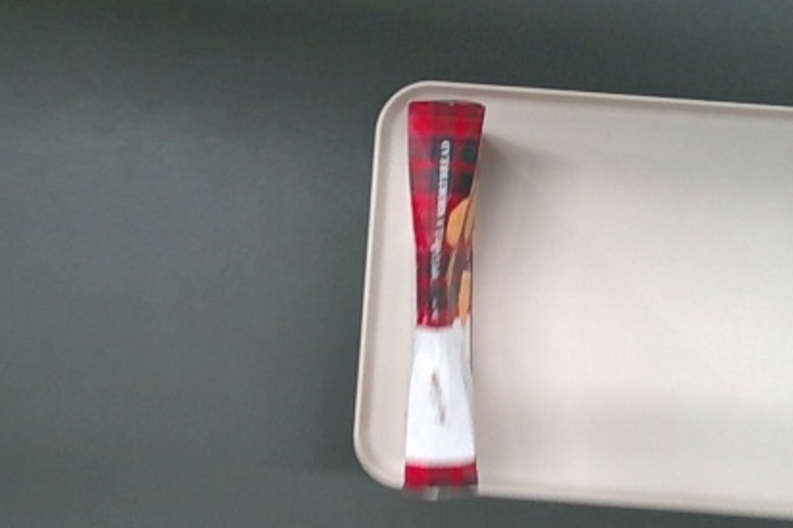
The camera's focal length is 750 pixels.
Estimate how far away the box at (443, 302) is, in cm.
38.8
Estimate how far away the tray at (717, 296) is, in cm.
48.3
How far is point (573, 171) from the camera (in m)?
0.47
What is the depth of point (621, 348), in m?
0.48
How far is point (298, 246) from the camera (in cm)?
48.5
